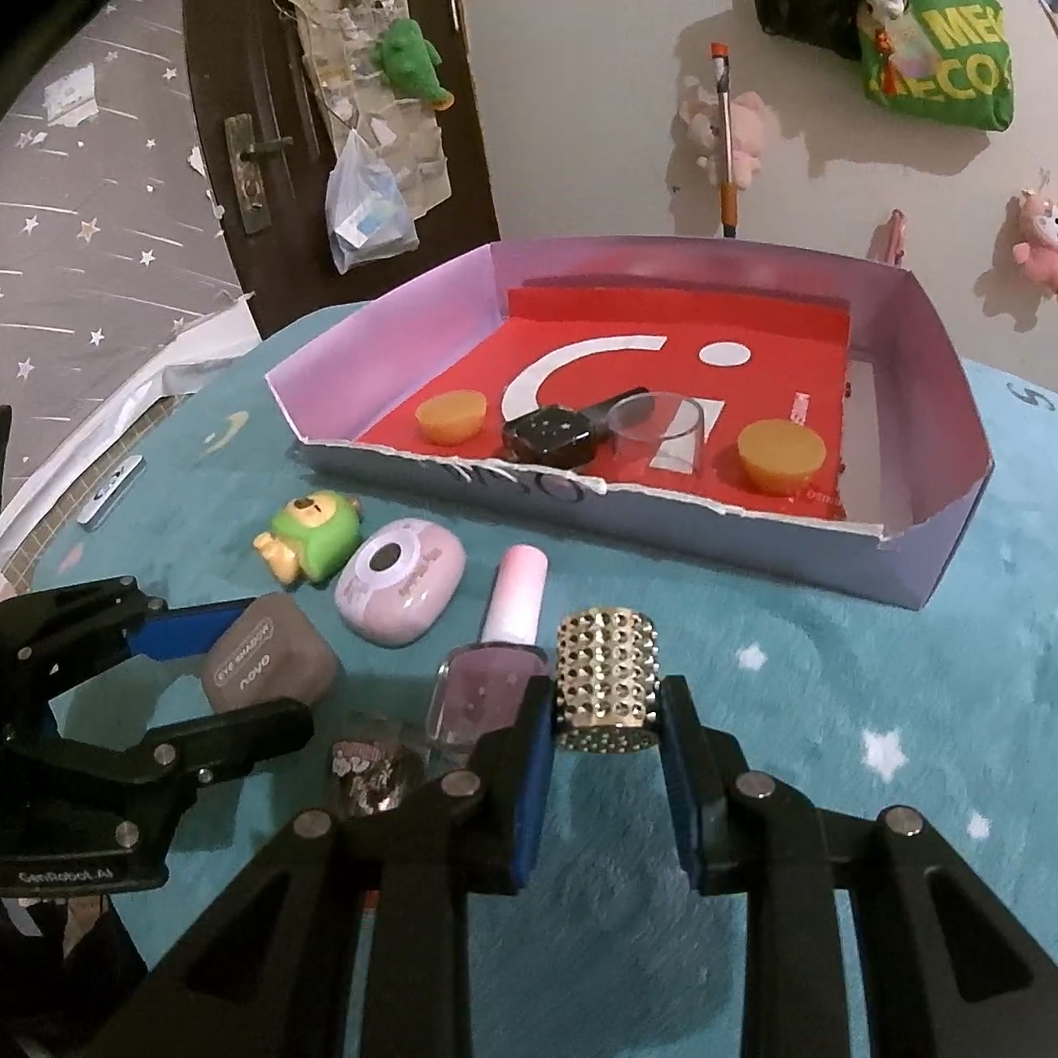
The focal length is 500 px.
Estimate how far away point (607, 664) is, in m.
0.11
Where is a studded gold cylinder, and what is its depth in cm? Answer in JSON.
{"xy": [605, 648], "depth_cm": 11.3}
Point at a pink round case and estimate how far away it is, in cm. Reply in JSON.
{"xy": [406, 570], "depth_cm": 16.3}
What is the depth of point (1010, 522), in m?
0.18
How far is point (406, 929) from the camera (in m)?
0.05
